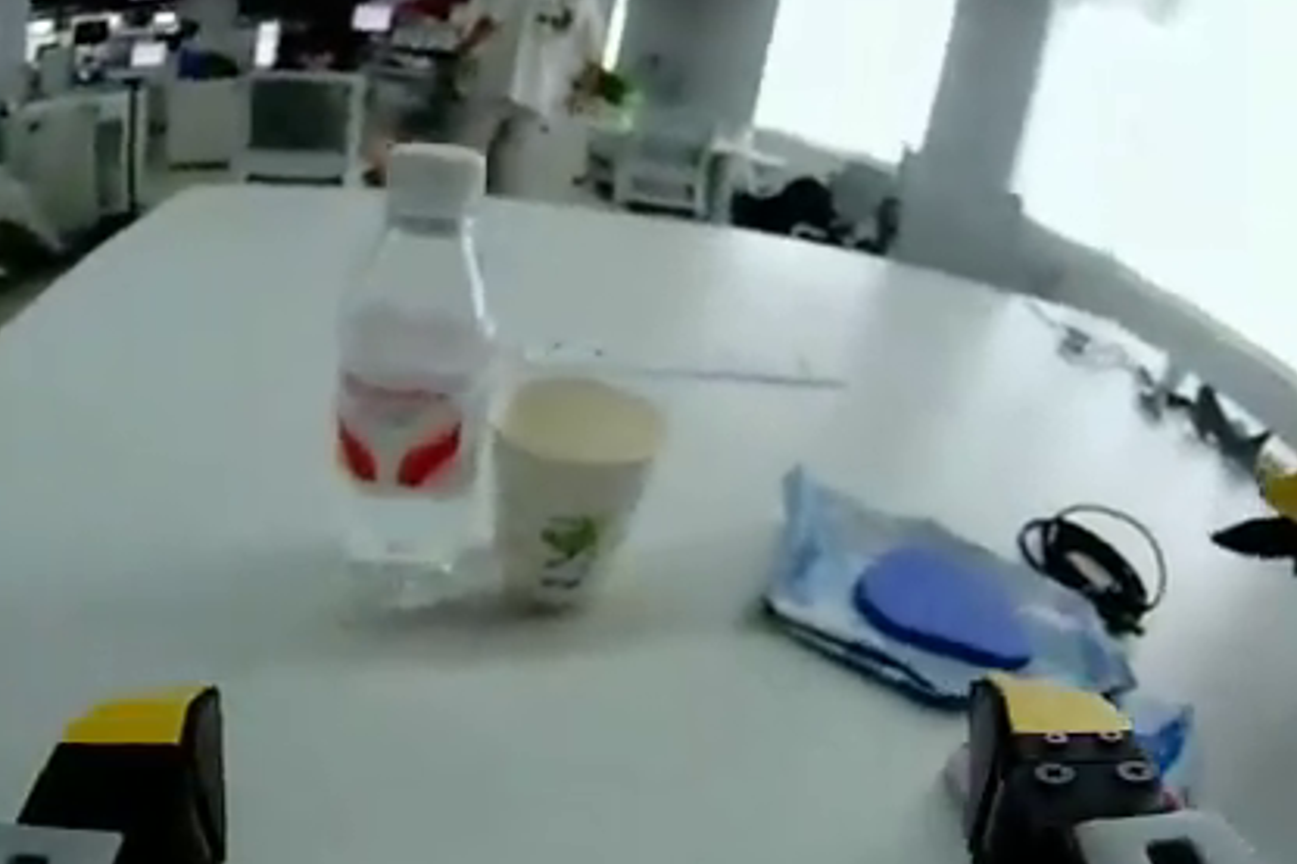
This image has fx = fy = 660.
**Is the paper cup thinner than 3 inches in width? Answer yes or no.**
yes

**In the wrist camera image, does the paper cup need to be moved right or left to be at the blue disc?**
right

